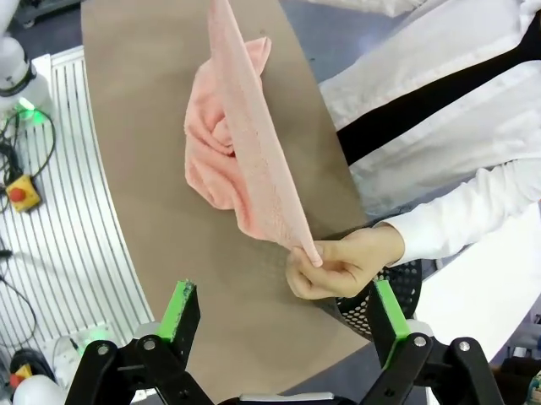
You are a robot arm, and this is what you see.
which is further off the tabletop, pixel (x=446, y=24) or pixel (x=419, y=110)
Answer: pixel (x=446, y=24)
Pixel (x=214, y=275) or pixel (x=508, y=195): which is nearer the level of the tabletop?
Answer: pixel (x=214, y=275)
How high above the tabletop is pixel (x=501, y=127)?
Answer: 0.43 m
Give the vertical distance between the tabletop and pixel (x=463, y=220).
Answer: 0.37 m
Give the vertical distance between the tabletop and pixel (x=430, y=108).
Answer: 0.30 m
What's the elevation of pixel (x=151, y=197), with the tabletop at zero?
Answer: 0.00 m
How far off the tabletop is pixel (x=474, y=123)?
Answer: 0.38 m
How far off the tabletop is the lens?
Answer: 0.69 m
